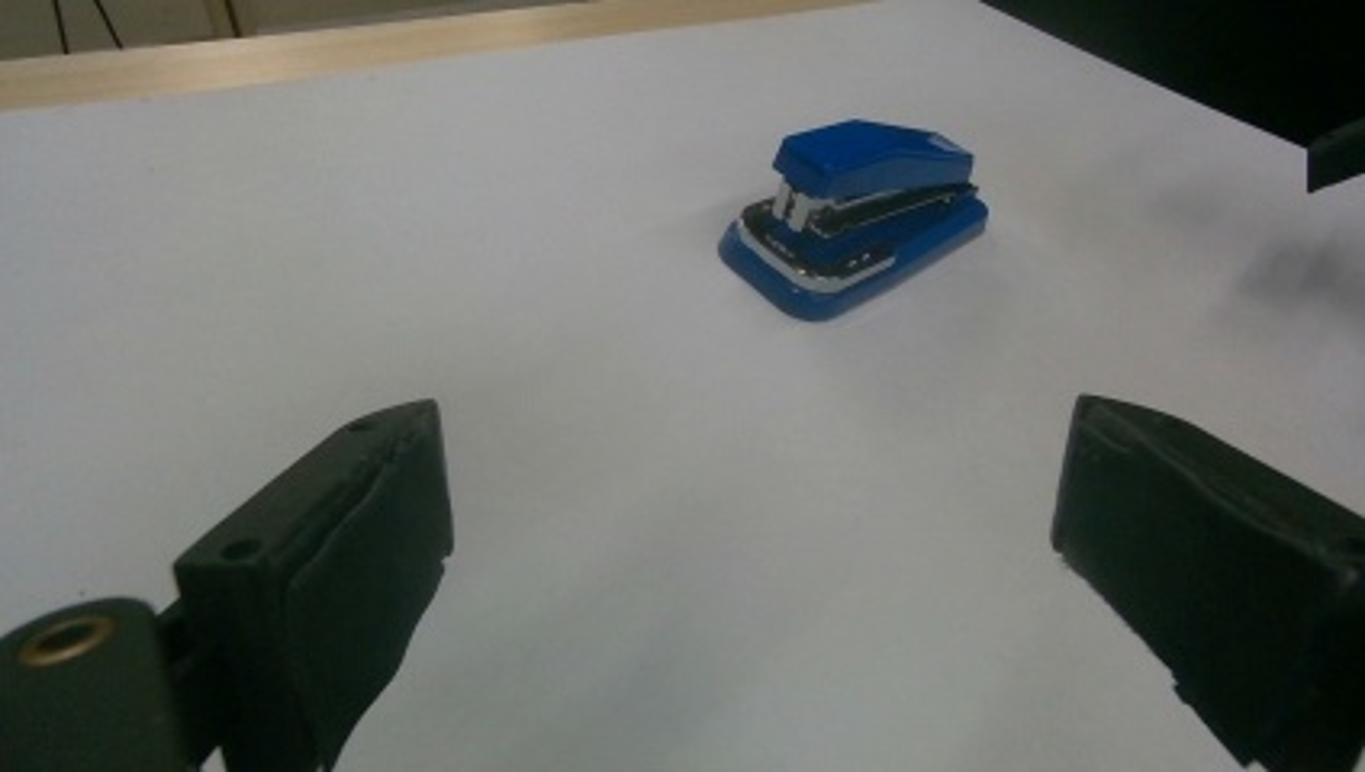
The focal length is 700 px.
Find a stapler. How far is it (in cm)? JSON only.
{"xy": [874, 207], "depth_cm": 27.5}
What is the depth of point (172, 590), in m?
0.160
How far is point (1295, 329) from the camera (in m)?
0.316
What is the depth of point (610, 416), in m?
0.216
